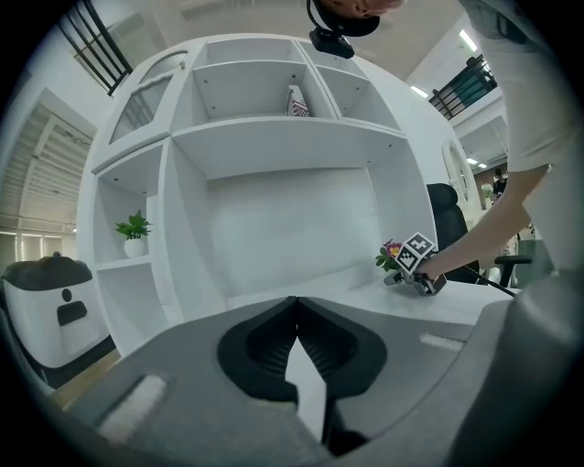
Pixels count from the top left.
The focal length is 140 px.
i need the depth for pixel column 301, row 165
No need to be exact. Around 48 cm.
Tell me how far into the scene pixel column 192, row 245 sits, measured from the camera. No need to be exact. Somewhere near 29 cm.
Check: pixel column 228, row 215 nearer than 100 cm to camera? Yes
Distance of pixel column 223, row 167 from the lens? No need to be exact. I'd say 39 cm.
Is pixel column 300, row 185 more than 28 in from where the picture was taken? No
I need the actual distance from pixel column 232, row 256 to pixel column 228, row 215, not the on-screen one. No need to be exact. That's roughly 16 cm.
